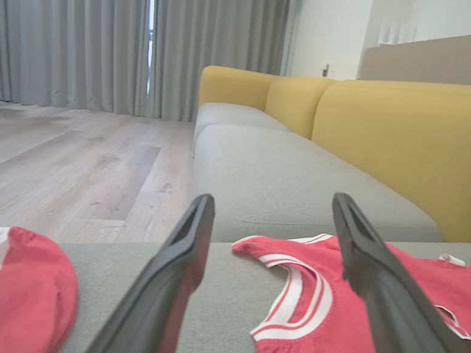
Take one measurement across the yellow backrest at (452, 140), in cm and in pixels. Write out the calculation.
Physical size ≈ 40.1 cm
Edges: (440, 229), (461, 86)
Apparent size = sqrt((461 - 440)^2 + (229 - 86)^2) = 145 px
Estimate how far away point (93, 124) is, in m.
2.608
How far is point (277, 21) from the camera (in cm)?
339.4
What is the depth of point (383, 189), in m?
0.846
